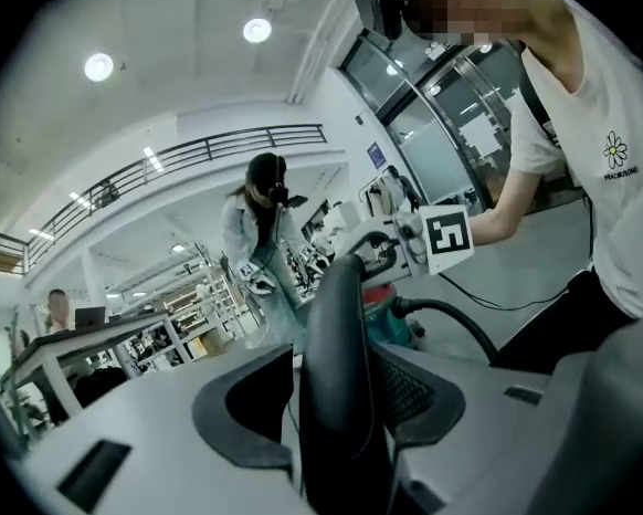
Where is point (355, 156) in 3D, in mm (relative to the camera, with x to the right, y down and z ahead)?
(671, -2095, 3113)

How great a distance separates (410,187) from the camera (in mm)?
2310

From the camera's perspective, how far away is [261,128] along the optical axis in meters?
2.872

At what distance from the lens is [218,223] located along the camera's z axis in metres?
3.605

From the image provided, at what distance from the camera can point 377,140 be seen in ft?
8.391

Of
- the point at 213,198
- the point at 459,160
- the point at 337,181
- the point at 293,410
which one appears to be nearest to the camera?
the point at 293,410

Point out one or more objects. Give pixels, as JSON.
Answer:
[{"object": "handle", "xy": [340, 358]}]

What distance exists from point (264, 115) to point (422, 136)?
10.776 feet

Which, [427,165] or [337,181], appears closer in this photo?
[427,165]

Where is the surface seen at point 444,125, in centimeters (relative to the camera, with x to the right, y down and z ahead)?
(176.3, -196.6, 171.0)

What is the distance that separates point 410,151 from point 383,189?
95.5 cm

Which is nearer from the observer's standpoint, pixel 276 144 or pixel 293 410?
pixel 293 410

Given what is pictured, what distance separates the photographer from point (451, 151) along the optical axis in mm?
1889

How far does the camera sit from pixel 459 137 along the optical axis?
5.442ft

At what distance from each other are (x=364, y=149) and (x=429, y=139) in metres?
1.218

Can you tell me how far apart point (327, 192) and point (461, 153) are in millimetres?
3260

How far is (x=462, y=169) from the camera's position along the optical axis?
1.867m

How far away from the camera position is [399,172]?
249.0 cm
